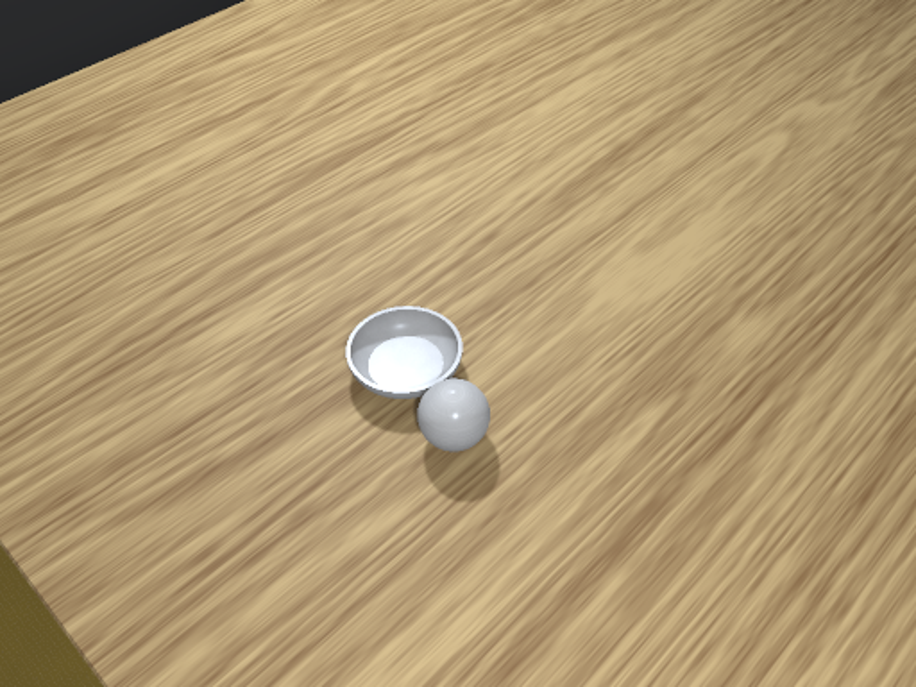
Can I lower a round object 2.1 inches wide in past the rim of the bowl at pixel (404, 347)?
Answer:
yes
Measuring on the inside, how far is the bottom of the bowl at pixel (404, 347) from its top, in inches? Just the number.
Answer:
0.8
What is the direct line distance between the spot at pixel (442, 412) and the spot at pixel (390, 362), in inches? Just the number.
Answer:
4.4
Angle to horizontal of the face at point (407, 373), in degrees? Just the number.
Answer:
0
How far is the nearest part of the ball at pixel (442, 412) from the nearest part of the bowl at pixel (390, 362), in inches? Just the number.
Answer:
0.3
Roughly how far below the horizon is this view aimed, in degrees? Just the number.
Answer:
48
